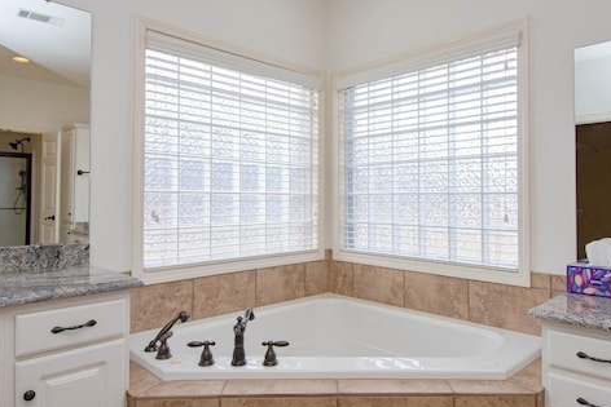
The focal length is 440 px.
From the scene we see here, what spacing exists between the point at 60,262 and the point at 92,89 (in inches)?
32.2

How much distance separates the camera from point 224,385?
1.77 meters

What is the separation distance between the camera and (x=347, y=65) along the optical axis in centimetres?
306

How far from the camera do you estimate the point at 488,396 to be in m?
1.65

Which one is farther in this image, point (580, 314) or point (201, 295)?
point (201, 295)

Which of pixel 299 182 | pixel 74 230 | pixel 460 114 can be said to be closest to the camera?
pixel 74 230

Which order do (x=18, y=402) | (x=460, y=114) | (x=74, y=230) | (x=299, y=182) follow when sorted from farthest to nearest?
(x=299, y=182) → (x=460, y=114) → (x=74, y=230) → (x=18, y=402)

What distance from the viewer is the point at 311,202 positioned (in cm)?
312

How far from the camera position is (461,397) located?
5.45ft

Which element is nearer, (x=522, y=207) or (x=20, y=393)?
(x=20, y=393)

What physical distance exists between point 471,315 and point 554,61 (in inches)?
54.8

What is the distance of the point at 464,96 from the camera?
8.06 ft

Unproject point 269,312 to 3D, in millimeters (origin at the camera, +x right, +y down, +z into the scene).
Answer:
(-211, 653, 2706)

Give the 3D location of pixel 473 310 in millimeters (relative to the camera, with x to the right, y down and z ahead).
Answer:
(924, 589, 2415)

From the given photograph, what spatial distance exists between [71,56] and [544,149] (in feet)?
7.59

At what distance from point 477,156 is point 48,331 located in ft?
6.97

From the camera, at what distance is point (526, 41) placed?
218cm

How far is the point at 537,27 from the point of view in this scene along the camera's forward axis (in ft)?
7.07

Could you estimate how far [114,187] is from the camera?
2206mm

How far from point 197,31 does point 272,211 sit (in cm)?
116

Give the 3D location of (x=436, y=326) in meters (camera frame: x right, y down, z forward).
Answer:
(0.73, 0.68, 2.46)

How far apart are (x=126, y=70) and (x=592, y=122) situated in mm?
2259

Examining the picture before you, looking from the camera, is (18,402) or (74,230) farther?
(74,230)
